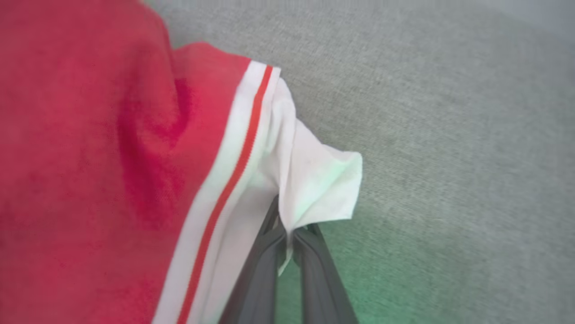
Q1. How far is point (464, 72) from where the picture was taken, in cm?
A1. 13.0 centimetres

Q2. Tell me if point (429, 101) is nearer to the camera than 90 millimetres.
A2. no

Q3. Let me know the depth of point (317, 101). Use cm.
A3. 11.8 centimetres

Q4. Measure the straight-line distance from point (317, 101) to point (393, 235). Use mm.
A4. 74 millimetres

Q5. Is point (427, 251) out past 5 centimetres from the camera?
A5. yes

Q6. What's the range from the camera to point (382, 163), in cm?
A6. 10.7 centimetres

